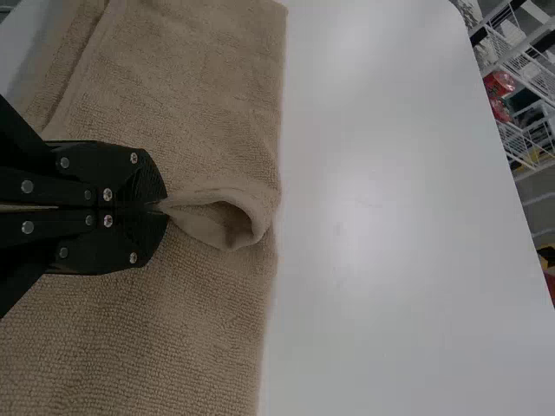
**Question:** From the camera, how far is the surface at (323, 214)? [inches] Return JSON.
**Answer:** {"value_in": 12.0}

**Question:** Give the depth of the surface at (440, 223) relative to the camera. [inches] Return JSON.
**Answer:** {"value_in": 14.8}

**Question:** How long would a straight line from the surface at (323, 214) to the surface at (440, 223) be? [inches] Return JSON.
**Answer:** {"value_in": 6.2}

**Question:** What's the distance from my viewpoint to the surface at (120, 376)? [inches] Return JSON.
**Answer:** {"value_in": 7.2}

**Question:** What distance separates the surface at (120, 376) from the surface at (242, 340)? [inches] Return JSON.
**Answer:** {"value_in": 2.9}

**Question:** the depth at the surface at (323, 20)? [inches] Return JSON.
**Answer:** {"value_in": 17.7}

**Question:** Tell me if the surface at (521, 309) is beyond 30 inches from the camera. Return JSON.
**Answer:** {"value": false}

